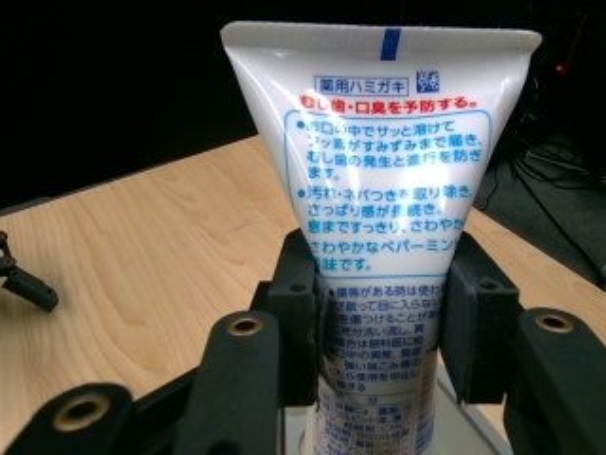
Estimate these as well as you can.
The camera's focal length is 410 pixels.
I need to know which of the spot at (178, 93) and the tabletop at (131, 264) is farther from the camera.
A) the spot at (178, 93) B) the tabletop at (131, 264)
A
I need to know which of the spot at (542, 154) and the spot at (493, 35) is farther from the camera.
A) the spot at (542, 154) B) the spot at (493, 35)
A
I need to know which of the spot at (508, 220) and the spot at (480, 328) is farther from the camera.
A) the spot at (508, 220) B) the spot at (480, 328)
A
